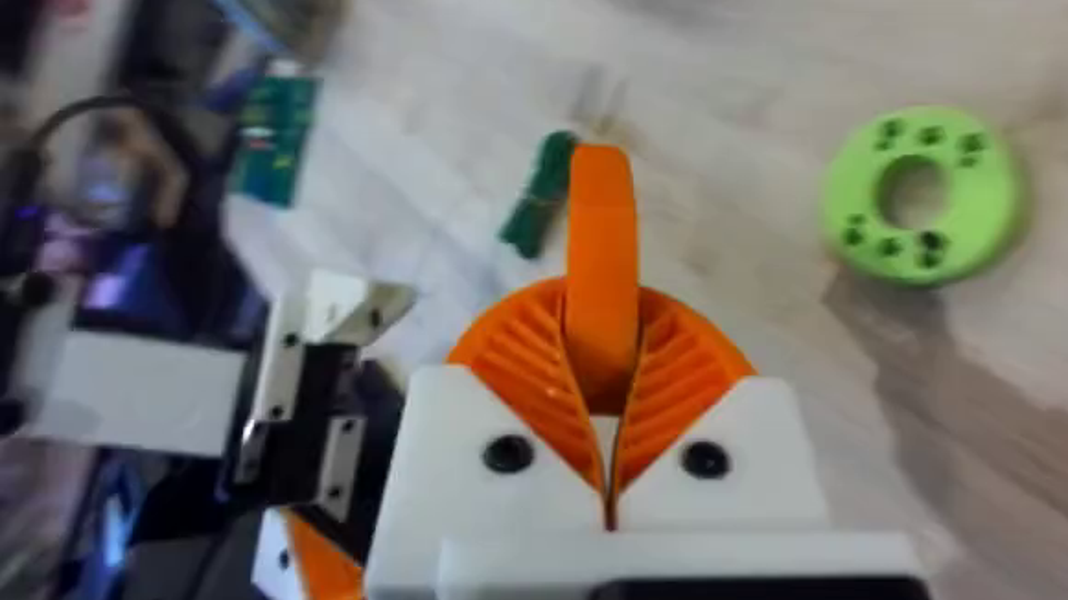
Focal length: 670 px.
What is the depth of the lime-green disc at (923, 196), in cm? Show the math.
Real span ≈ 9.0 cm
Edges: (923, 107), (923, 284)
Span in pixels = 284 − 107 = 177 px
Distance from the camera = focal length × real span ÷ span in pixels = 670 × 9.0 ÷ 177 = 34.1 cm
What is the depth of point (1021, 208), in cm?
31.4
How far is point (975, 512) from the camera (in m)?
0.306
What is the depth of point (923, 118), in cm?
33.5
